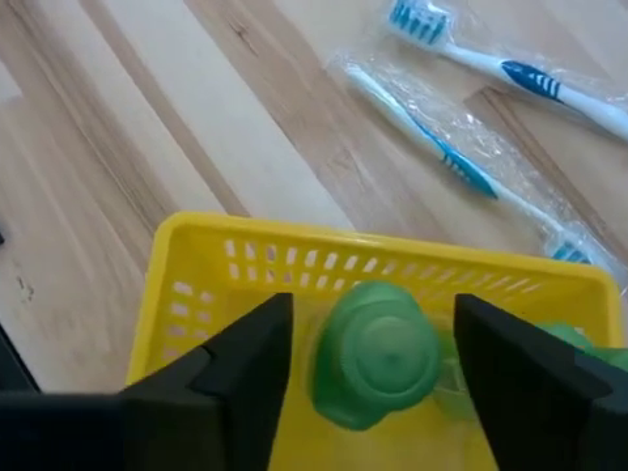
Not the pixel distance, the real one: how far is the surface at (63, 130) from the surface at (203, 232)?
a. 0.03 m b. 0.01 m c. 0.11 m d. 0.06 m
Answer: c
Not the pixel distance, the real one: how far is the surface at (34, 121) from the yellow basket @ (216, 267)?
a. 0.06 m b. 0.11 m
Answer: b
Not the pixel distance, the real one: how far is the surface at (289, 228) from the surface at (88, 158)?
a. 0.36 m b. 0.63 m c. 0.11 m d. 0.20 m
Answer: c
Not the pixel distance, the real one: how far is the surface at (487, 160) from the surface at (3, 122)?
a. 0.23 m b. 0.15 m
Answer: a
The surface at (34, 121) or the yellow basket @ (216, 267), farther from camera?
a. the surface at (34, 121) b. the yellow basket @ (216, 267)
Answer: a
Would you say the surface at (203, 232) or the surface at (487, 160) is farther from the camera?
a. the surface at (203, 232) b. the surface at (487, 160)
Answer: b
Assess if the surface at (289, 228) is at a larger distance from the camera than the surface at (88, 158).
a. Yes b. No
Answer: b
